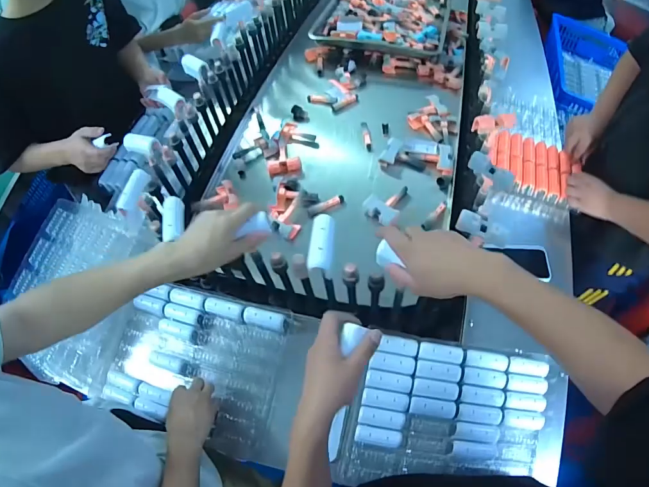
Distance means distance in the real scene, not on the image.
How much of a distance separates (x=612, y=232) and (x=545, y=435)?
470 millimetres

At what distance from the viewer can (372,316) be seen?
0.690 meters

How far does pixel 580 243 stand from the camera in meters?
0.825

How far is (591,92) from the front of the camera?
3.630ft

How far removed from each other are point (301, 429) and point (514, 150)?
2.549 feet

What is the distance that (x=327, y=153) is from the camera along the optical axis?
92.1cm

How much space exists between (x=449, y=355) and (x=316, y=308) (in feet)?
0.839

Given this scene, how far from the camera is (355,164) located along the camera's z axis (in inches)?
35.06

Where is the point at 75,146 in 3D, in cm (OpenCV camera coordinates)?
(-52.8, -20.9, 69.1)

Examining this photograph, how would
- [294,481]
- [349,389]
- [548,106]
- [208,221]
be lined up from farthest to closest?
[548,106]
[208,221]
[349,389]
[294,481]

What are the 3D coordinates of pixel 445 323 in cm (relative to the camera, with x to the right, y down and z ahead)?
(25.4, 16.7, 79.3)

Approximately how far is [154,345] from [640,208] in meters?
0.989

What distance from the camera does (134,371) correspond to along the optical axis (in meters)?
0.707

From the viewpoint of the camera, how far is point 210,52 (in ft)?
3.406

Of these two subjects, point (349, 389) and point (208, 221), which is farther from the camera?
point (208, 221)

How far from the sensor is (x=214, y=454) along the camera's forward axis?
0.613 metres

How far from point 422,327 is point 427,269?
381 millimetres

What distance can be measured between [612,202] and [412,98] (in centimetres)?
57.5

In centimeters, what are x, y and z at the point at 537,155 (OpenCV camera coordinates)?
(50.5, -22.1, 83.5)

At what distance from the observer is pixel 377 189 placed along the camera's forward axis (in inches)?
32.95

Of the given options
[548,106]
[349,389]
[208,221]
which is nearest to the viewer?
[349,389]
